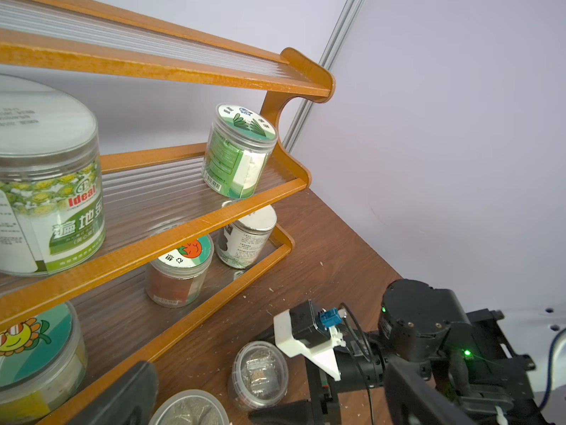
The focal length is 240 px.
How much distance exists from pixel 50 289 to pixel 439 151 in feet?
2.436

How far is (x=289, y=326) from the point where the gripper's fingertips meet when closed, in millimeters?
140

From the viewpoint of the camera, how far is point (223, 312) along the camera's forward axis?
37.0 centimetres

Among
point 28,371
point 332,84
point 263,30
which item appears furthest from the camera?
point 263,30

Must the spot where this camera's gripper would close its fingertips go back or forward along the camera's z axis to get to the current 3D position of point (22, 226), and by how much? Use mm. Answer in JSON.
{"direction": "forward", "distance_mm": 46}

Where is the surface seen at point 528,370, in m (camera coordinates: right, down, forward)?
(0.220, 0.132, 0.219)

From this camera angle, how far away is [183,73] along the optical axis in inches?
7.04

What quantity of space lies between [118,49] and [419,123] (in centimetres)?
66.4

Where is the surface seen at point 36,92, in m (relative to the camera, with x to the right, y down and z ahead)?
(-0.163, -0.074, 0.152)

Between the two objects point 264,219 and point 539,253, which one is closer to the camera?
point 264,219

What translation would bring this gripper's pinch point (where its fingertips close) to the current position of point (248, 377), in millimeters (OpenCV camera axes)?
(-35, 123, 174)

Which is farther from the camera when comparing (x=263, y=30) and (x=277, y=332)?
(x=263, y=30)

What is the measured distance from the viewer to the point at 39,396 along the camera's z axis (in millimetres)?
172

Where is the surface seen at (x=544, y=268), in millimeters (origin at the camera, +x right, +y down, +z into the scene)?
(565, 115, 551)

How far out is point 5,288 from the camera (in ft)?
0.492

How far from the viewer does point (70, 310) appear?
0.198 metres

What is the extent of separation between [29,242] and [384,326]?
0.296 metres

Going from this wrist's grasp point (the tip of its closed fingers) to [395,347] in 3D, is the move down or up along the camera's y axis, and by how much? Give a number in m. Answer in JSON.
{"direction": "down", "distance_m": 0.066}

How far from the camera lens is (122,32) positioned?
0.619 feet

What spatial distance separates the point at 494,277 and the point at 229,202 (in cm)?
66.3

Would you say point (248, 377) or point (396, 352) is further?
point (248, 377)

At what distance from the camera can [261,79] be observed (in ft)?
0.822

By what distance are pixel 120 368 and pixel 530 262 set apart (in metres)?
0.801

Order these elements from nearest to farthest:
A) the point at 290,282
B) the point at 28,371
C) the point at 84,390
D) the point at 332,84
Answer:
the point at 28,371
the point at 84,390
the point at 332,84
the point at 290,282

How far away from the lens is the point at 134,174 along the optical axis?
0.277 meters

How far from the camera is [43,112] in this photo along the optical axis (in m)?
0.143

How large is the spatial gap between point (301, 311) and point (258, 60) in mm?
297
